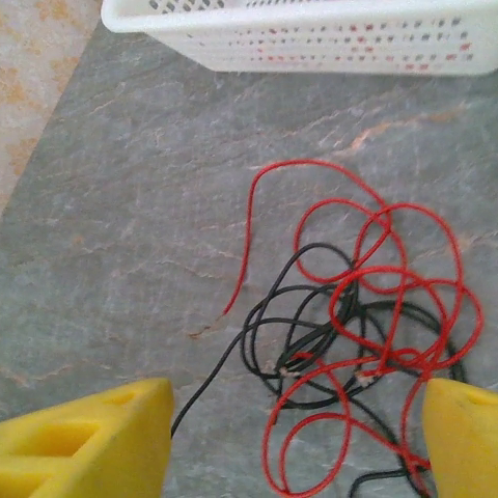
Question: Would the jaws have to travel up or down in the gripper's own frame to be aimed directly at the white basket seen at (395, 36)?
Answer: Up

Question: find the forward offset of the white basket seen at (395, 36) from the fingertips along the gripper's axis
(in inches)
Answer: 8.2 inches

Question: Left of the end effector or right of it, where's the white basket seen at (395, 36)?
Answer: Right

